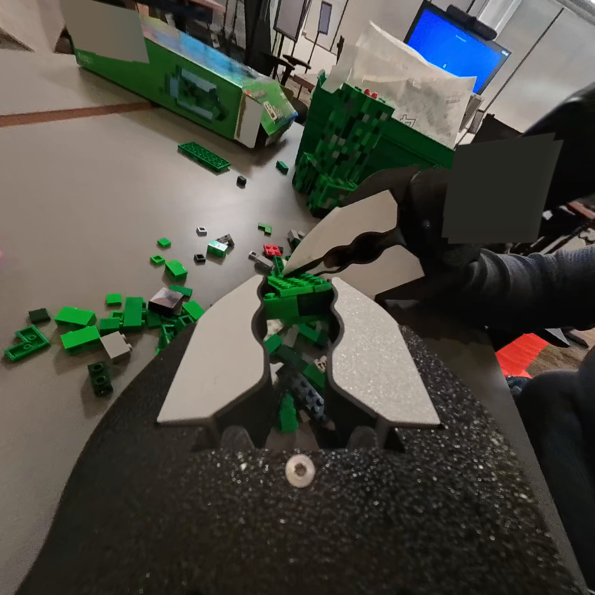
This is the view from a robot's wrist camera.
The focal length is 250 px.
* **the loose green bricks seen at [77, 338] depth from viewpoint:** 14.2 centimetres.
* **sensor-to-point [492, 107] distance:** 482.8 centimetres.
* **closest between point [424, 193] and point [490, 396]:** Point [424, 193].
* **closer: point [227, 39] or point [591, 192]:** Point [591, 192].
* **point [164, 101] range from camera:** 40.6 centimetres.
